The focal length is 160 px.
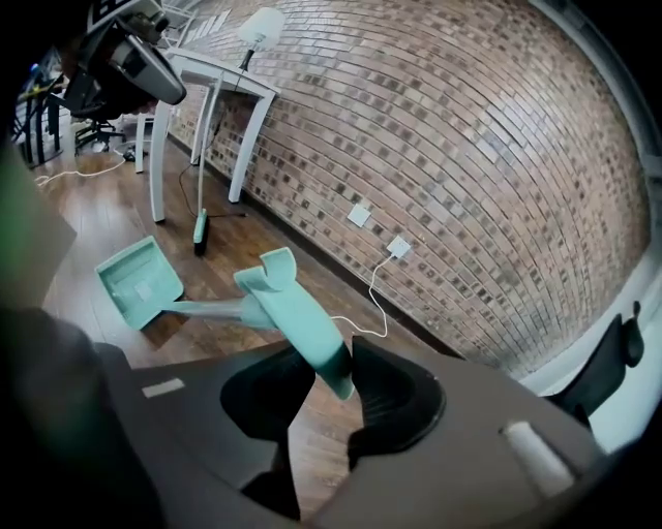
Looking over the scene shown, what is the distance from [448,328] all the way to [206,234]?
1479 millimetres

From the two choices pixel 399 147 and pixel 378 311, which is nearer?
pixel 399 147

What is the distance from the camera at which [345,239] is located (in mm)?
843

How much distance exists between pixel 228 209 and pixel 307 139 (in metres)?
0.648

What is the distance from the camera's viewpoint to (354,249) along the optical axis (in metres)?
0.852

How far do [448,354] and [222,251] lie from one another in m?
1.585

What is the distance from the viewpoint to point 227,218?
2.683 feet

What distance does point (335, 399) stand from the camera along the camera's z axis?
1.515ft

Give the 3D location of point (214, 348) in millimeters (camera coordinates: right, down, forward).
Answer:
(-381, 283, 394)

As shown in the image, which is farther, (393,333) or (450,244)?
(393,333)

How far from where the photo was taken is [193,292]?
0.467m

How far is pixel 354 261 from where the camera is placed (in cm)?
88.2

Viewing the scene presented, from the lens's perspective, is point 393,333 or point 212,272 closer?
point 212,272

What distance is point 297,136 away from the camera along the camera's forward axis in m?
0.689

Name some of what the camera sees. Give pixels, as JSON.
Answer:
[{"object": "handle", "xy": [301, 320]}, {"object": "tray", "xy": [136, 278]}]

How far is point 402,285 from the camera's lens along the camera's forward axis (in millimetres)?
829

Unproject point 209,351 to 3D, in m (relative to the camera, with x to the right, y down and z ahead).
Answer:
(-0.391, 0.288, 0.378)

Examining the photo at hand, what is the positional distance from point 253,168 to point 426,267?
1184mm
